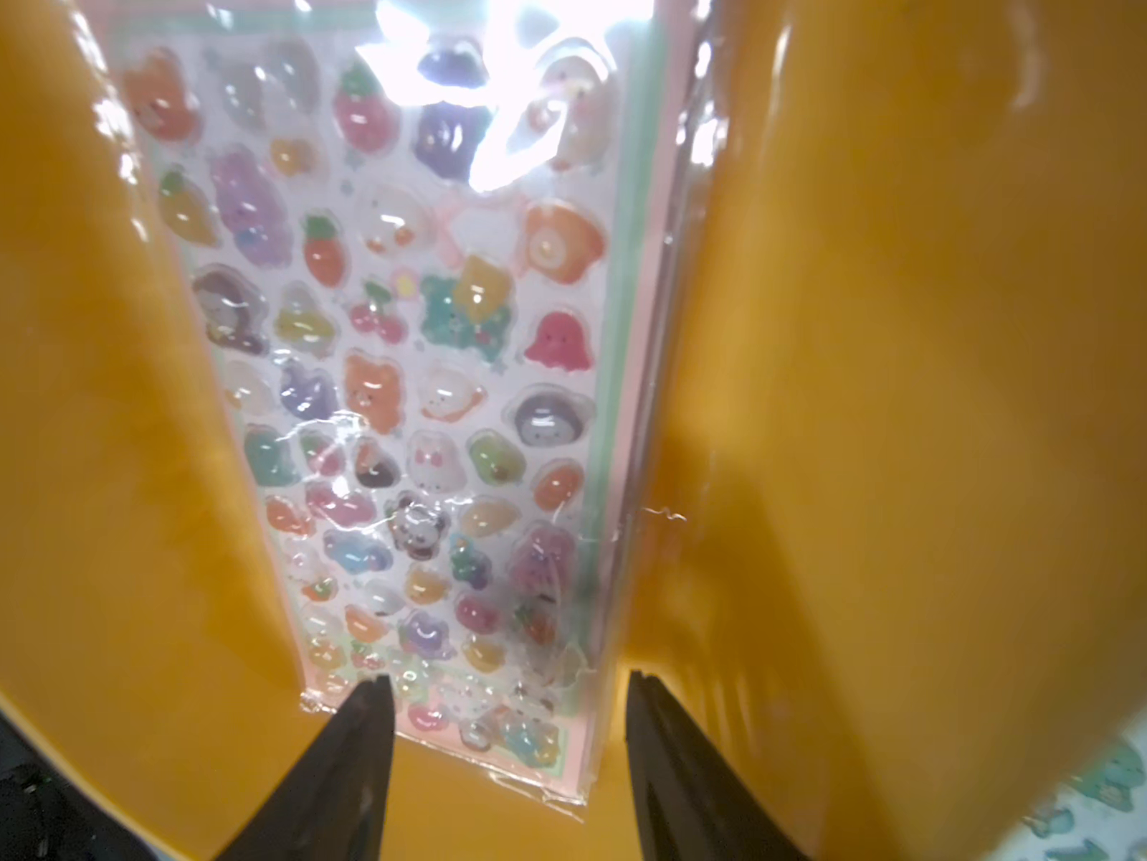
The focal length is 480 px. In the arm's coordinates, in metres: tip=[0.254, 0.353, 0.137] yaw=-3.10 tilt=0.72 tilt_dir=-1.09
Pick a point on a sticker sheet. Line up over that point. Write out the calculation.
Sticker sheet: at (414, 356)
Where the gripper would land: (552, 665)
Offset right in the picture ≈ -0.012 m
Offset up in the picture ≈ 0.062 m
Picture right, in the arm's axes = (cos(yaw), sin(yaw)) = (cos(-3.10), sin(-3.10)) = (-0.999, -0.042)
Picture up, in the arm's axes = (-sin(yaw), cos(yaw)) = (0.042, -0.999)
Move = offset right * picture right + offset up * picture up = -0.012 * (-0.999, -0.042) + 0.062 * (0.042, -0.999) = (0.015, -0.061) m
Target = tip + move = (0.254, 0.353) + (0.015, -0.061) = (0.269, 0.292) m
Length of the move = sqrt(0.015^2 + (-0.061)^2) = 0.063 m
Already lined up (within 0.02 m)? 0.063 >= 0.02, so no
